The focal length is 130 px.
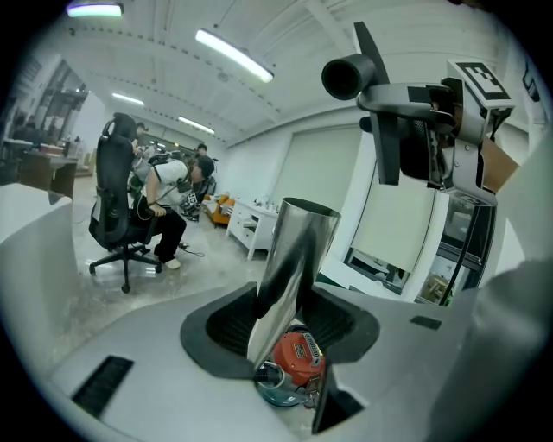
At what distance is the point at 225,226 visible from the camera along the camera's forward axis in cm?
302.8

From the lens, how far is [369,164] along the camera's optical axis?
4.455 feet

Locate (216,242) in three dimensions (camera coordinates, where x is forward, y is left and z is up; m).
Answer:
(2.049, 1.044, -0.399)

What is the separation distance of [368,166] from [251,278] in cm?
196.7

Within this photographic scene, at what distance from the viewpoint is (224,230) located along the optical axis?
2.72 m

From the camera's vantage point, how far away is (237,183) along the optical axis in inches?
146.29

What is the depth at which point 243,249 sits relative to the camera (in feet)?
7.06

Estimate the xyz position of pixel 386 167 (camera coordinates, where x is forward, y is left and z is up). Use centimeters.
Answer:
(11.6, -12.0, 5.7)

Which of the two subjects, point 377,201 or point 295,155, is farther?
point 295,155

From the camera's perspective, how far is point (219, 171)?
4656 mm

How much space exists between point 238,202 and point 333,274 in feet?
6.62

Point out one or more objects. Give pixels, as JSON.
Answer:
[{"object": "silver wand", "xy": [293, 260]}]

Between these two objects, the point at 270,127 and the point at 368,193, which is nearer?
the point at 368,193

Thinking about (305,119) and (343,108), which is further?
(305,119)

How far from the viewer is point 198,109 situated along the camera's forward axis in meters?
2.83

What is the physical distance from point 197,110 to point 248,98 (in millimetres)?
2204

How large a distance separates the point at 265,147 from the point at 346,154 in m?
2.06

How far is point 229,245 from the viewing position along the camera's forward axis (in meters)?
2.11
